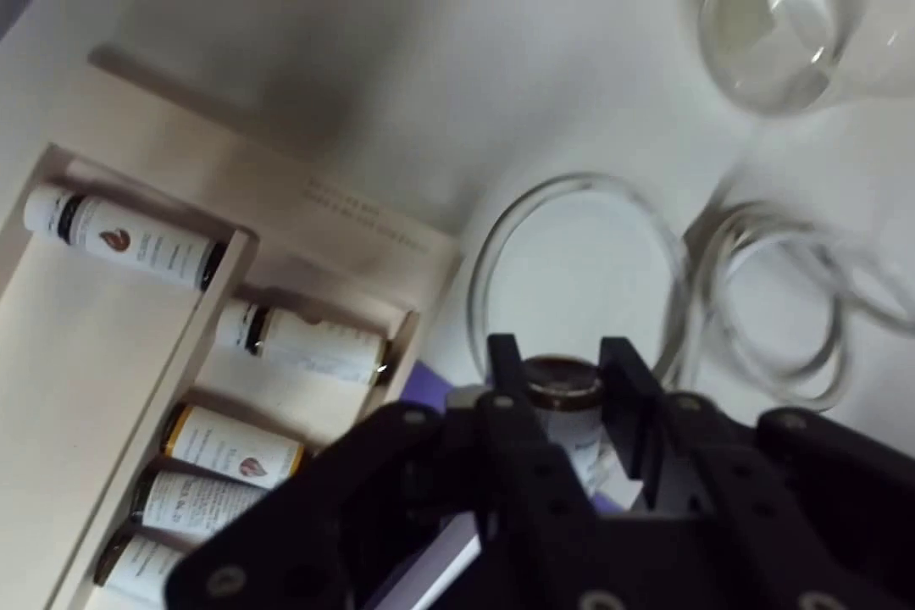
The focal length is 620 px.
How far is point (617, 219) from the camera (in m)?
0.340
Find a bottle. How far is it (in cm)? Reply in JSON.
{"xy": [117, 234], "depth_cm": 26.3}
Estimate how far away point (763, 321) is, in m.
0.361
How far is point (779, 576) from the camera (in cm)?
7.4
